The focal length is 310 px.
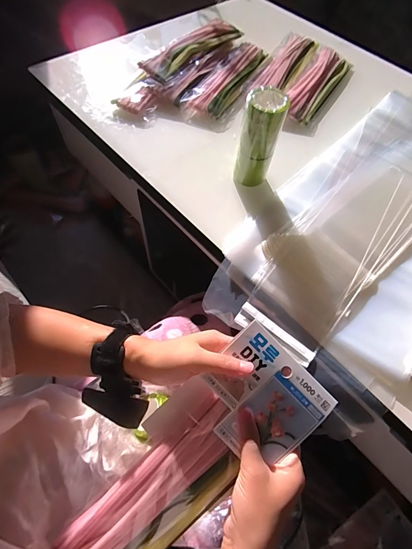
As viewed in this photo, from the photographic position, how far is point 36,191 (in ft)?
3.84

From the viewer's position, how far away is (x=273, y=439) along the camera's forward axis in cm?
28.9

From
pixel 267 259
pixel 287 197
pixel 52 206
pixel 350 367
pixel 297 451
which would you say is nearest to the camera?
pixel 297 451

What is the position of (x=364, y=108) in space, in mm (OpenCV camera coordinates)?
(372, -388, 718)

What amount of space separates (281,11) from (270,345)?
1259 millimetres

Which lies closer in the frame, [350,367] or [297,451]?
[297,451]

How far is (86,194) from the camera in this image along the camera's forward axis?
3.816ft

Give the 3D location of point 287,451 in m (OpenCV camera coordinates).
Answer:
(0.076, 0.166, 0.287)

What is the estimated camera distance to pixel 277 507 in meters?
0.25

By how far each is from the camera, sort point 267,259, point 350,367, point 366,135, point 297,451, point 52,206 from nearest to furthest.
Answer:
point 297,451 → point 350,367 → point 267,259 → point 366,135 → point 52,206

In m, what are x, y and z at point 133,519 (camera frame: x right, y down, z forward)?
(-0.070, 0.236, 0.295)

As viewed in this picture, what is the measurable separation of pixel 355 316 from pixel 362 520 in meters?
0.56

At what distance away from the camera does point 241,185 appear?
0.57 m

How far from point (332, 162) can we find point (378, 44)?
1.28 metres

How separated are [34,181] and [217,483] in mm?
1217

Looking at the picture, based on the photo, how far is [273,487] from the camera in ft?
0.85

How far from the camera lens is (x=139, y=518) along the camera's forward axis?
295 mm

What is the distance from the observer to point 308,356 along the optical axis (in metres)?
0.43

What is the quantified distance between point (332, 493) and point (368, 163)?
2.495 feet

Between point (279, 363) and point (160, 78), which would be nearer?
point (279, 363)

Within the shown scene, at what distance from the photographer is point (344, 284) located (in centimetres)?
46.6

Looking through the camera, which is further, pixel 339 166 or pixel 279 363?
pixel 339 166

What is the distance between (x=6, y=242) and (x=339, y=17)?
185.1 centimetres
